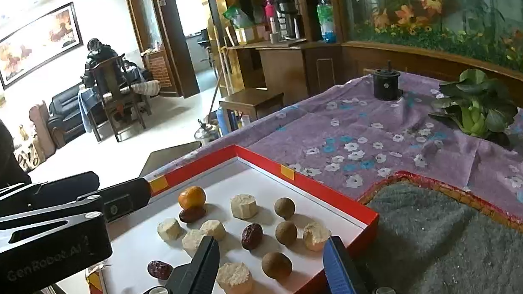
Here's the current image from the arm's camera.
Query: Which sits closer to the frame's left border: the orange at 193,196 or the round brownish fruit at 277,265?
Result: The orange
Query: After a quarter turn clockwise of the image, which of the round brownish fruit at 277,265 or the orange at 193,196 lies closer to the left edge?
Result: The round brownish fruit
Query: If the camera may only move in a straight line, which of the orange at 193,196 or the round brownish fruit at 277,265 is the longer trip to bump?
Result: The orange
